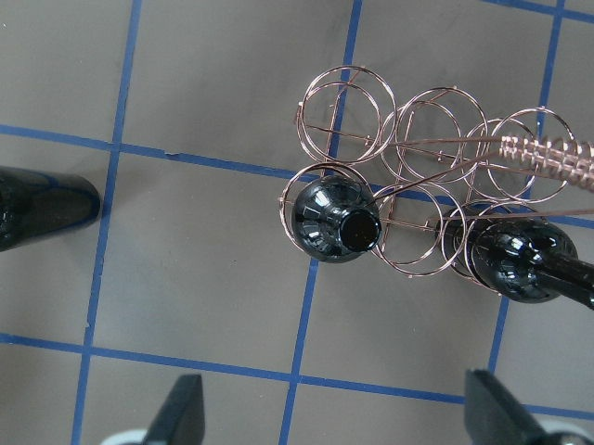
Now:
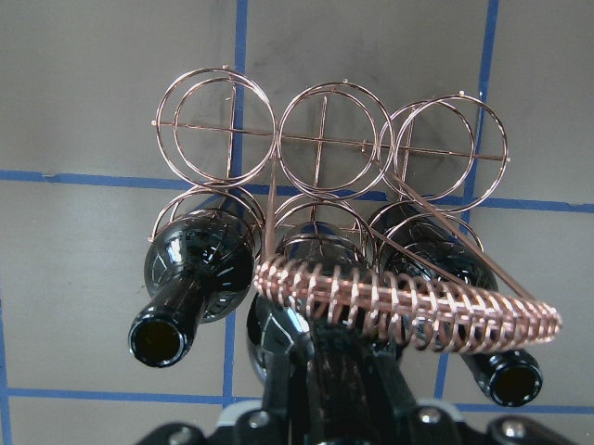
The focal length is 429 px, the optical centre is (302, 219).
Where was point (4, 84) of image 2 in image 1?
[146, 73]
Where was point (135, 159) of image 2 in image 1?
[246, 148]
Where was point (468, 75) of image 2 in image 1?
[529, 107]
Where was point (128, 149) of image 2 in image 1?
[241, 138]
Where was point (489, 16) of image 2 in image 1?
[548, 62]
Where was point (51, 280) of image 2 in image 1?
[153, 247]
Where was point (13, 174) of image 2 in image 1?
[138, 149]
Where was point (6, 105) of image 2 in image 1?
[145, 90]
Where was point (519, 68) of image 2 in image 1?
[570, 106]
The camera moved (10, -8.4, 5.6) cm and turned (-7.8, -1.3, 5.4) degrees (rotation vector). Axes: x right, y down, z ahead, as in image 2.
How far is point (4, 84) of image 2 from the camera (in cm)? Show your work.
Same point in image 1: (146, 73)
Lens distortion: small
Without the rotation = (146, 73) rotated by (7.8, 1.3, -5.4) degrees = (132, 22)
Shift in x = 132 - 4 = 128 px
Pixels from centre = 132 - 302 = -170 px
Depth = (focal length * move right - pixels from centre * move ahead) / shift = (429 * 10 - (-170) * 5.6) / 128 = (4290 - (-952)) / 128 = 5242 / 128 = 41.0 cm
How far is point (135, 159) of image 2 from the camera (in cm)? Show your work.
Same point in image 1: (246, 148)
Lens distortion: small
Without the rotation = (246, 148) rotated by (7.8, 1.3, -5.4) degrees = (245, 92)
Shift in x = 245 - 135 = 110 px
Pixels from centre = 245 - 302 = -57 px
Depth = (focal length * move right - pixels from centre * move ahead) / shift = (429 * 10 - (-57) * 5.6) / 110 = (4290 - (-319.2)) / 110 = 4609.2 / 110 = 41.9 cm
